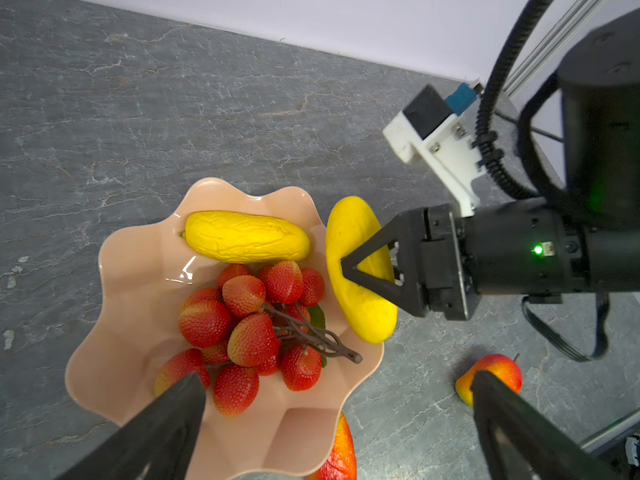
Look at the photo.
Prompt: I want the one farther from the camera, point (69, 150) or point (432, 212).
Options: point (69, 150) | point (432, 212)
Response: point (69, 150)

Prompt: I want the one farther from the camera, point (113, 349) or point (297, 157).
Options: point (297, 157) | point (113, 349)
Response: point (297, 157)

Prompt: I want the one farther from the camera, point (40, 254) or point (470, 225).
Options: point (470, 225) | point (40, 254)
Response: point (40, 254)

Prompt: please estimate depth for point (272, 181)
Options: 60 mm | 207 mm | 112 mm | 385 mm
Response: 385 mm

